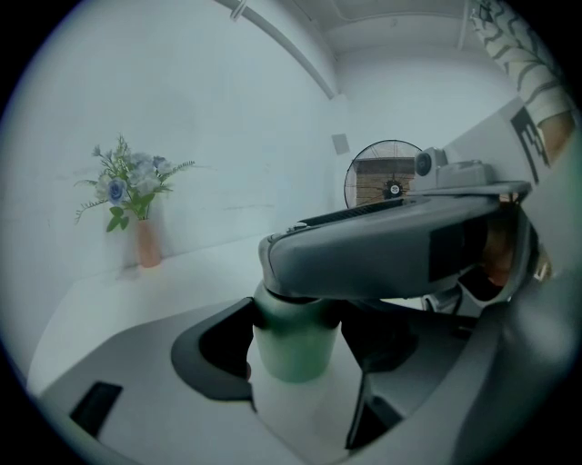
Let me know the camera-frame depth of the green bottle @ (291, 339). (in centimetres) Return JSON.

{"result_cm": 7}

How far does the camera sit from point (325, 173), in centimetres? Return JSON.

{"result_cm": 115}

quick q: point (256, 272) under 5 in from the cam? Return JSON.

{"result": false}

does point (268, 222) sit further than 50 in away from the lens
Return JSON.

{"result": false}

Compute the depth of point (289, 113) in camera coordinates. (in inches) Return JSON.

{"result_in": 27}

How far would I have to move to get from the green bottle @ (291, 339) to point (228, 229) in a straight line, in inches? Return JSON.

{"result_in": 20}

